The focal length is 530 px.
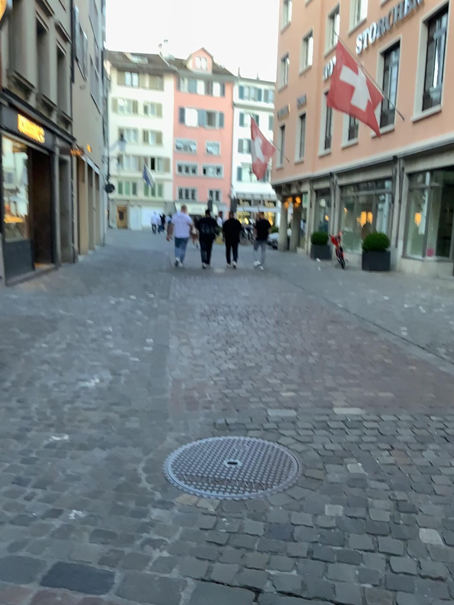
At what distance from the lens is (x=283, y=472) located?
2652mm

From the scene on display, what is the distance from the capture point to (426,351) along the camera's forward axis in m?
4.68

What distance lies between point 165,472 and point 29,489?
642mm

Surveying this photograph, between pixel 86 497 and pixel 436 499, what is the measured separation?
5.30 feet

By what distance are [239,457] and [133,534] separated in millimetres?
827

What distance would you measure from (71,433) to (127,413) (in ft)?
1.54

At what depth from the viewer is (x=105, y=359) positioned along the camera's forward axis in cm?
444

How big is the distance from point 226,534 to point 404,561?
687 mm

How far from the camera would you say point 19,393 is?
12.0 feet

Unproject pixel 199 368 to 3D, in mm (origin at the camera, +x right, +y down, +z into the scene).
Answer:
(-225, 547, 4338)

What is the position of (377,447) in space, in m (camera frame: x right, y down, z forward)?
(0.85, 0.82, 2.99)

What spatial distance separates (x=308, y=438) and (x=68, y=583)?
5.51 ft

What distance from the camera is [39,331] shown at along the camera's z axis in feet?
15.8

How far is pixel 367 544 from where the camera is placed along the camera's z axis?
6.77 ft

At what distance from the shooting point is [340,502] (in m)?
2.40

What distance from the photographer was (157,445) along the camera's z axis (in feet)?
9.94

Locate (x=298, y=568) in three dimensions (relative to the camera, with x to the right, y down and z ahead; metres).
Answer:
(0.26, 0.96, 1.91)

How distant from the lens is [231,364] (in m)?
4.43
